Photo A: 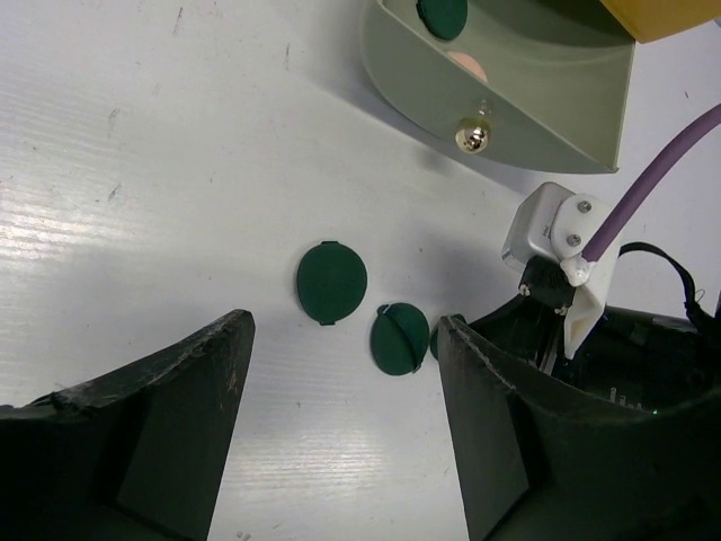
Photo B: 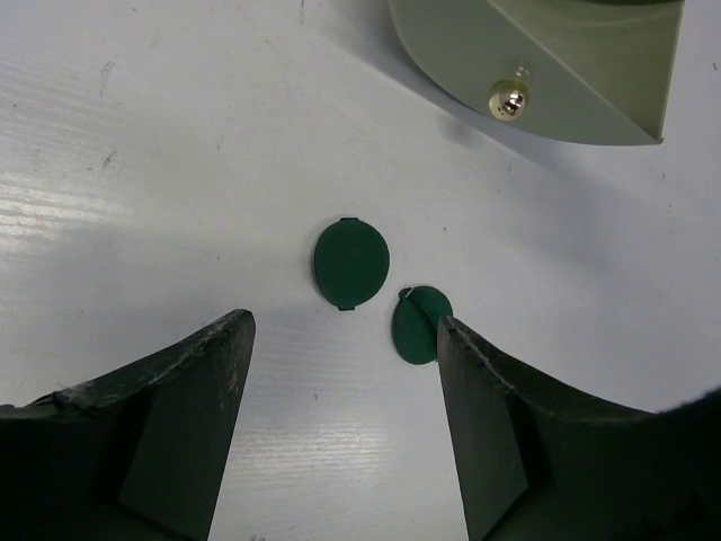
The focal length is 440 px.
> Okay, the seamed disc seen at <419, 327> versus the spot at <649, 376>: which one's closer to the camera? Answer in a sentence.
I'd say the seamed disc seen at <419, 327>.
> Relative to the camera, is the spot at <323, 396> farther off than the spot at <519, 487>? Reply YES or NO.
YES.
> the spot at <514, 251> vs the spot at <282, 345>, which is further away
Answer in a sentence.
The spot at <514, 251> is more distant.
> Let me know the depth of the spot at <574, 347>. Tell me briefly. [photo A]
Approximately 23cm.
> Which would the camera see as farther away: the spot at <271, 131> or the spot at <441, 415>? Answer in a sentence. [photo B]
The spot at <441, 415> is more distant.
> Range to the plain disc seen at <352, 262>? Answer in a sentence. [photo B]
I'd estimate 26cm.
